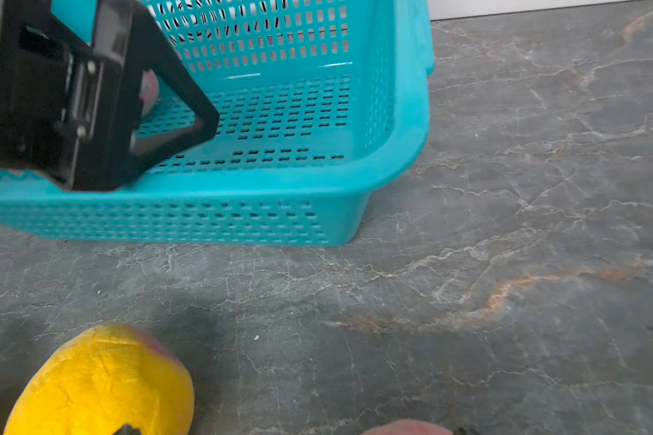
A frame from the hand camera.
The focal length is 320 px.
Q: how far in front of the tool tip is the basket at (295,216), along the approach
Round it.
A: Close to 0.10 m.
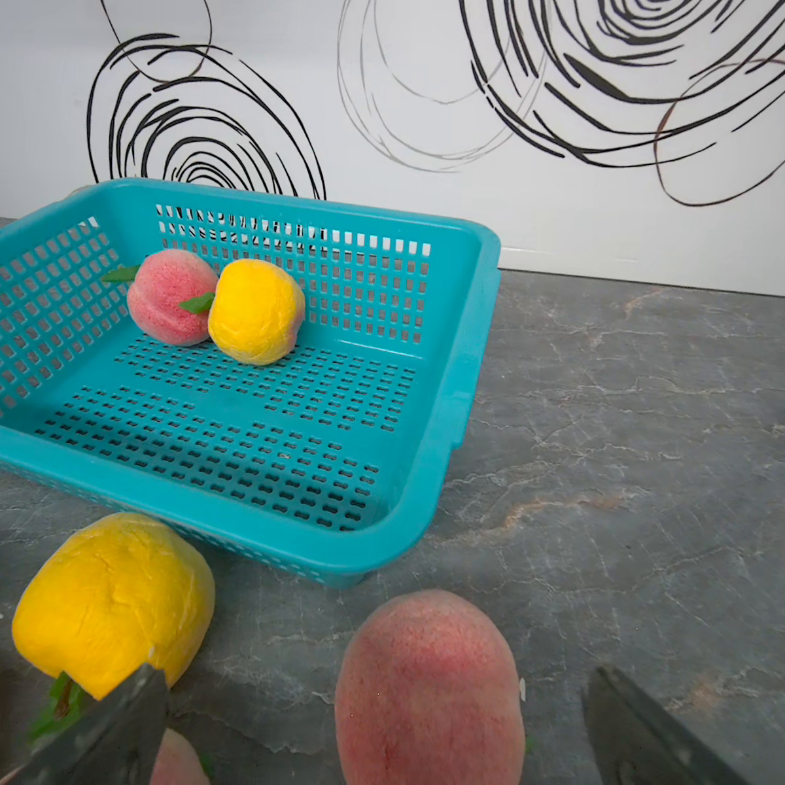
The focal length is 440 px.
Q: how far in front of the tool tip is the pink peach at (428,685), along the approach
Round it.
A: Close to 0.03 m.
